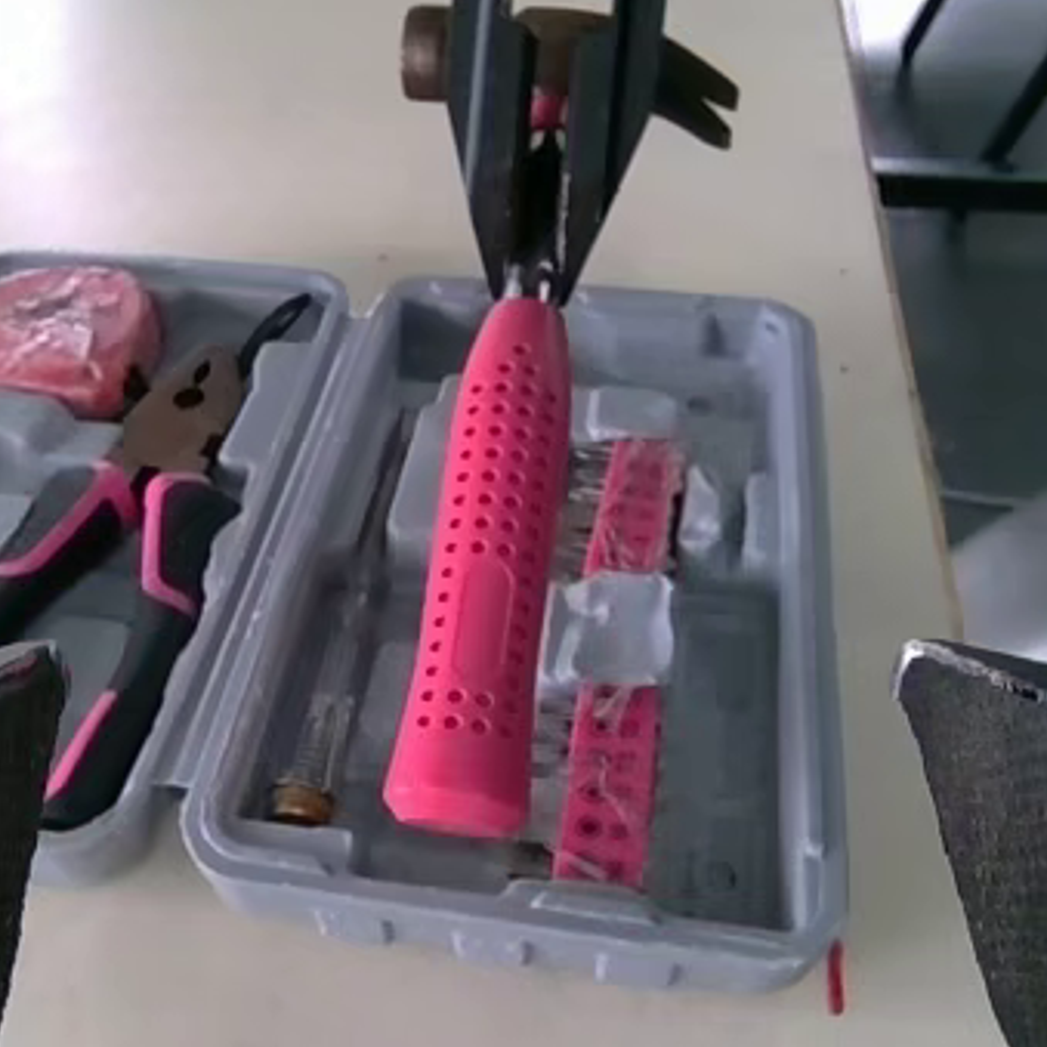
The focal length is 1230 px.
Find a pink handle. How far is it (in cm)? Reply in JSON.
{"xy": [455, 776], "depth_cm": 19.7}
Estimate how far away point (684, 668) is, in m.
0.263
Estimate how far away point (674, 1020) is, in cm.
21.6
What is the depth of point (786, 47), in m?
0.491
